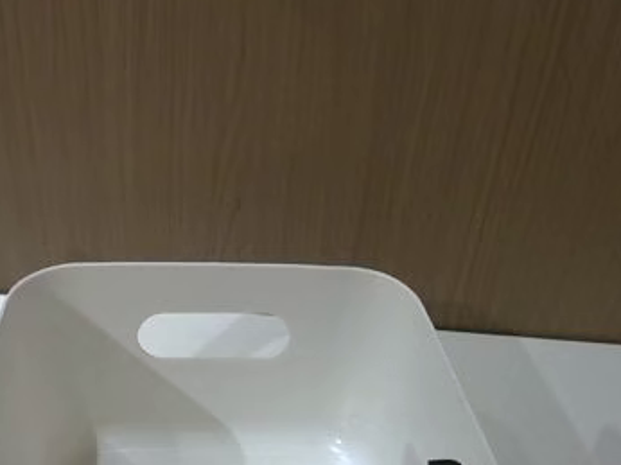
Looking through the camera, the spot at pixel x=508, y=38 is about 41 centimeters away.
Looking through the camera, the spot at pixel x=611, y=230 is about 47 centimeters away.
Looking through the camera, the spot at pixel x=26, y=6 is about 39 centimeters away.
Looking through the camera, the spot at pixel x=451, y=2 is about 39 centimeters away.
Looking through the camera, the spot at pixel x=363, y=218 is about 47 centimeters away.
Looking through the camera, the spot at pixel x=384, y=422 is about 37 centimeters away.
